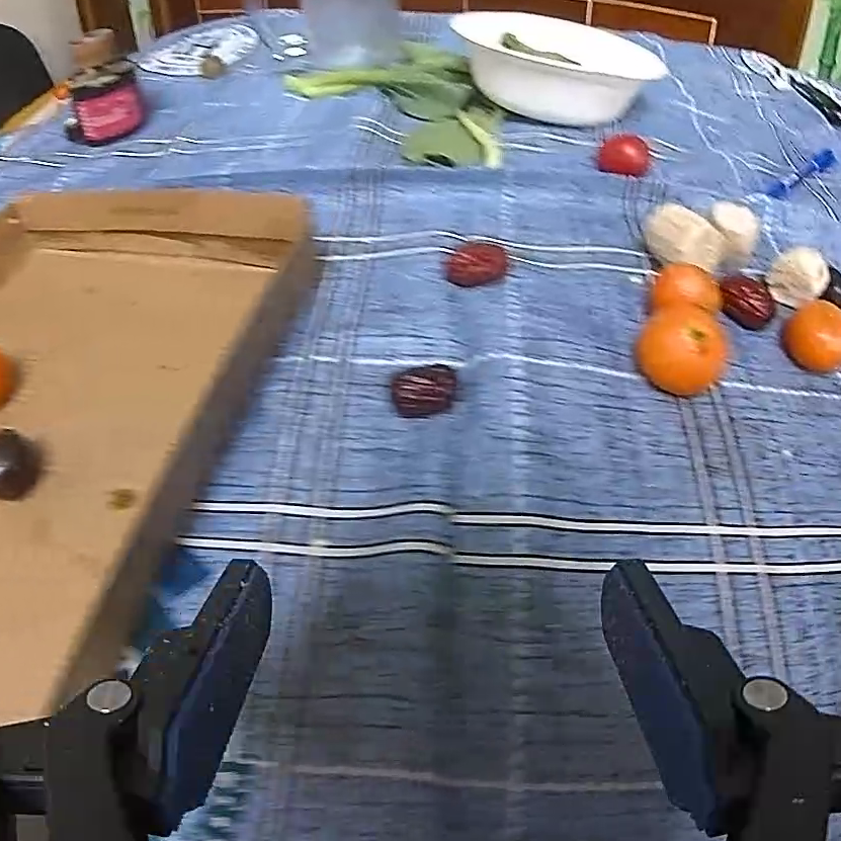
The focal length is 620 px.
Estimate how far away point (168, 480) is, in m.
0.178
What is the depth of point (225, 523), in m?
0.201
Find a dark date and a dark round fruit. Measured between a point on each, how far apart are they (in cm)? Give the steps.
Dark date: pixel (423, 391), depth: about 22.4 cm
Dark round fruit: pixel (7, 465), depth: about 19.1 cm
Offset across the image: about 15.7 cm
Depth offset = 22.4 - 19.1 = 3.3 cm
Distance = sqrt(offset across the image^2 + depth offset^2) = sqrt(15.7^2 + 3.3^2) = 16.0 cm
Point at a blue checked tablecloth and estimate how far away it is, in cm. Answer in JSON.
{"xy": [541, 473], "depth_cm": 21.4}
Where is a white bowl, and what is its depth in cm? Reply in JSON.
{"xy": [558, 67], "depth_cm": 33.2}
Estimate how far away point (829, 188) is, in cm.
36.3
